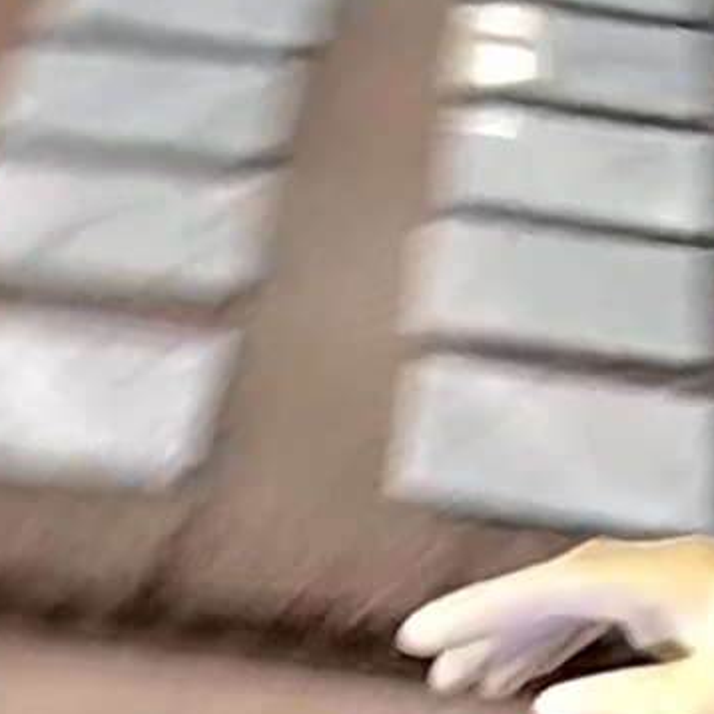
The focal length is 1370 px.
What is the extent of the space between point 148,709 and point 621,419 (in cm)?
27.6

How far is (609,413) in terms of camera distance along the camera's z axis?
0.714m

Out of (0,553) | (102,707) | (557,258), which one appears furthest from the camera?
(557,258)

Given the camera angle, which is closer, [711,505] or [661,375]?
[711,505]

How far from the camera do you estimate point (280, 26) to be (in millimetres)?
986

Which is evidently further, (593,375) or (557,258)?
(557,258)

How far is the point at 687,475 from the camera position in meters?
0.696

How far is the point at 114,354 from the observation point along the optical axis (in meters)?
0.742

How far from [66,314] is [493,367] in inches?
9.02

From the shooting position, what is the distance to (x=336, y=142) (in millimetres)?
895

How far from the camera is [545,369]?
2.414ft

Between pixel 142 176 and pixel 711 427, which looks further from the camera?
pixel 142 176

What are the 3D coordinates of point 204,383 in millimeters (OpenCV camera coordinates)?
(-77, 14, 721)

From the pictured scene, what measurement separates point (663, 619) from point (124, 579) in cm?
28.0

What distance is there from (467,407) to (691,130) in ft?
1.129

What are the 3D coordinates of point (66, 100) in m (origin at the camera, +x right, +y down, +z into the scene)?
(-0.182, -0.163, 0.905)

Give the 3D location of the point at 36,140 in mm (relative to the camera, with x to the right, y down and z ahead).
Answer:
(-192, -132, 867)

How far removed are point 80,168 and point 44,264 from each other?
0.254 feet

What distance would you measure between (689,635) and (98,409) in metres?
0.362

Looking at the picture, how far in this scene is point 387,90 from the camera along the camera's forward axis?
921 mm

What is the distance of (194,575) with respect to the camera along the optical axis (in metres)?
0.663

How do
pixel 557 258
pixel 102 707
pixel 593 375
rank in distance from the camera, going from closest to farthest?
pixel 102 707
pixel 593 375
pixel 557 258

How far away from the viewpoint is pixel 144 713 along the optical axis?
611 millimetres
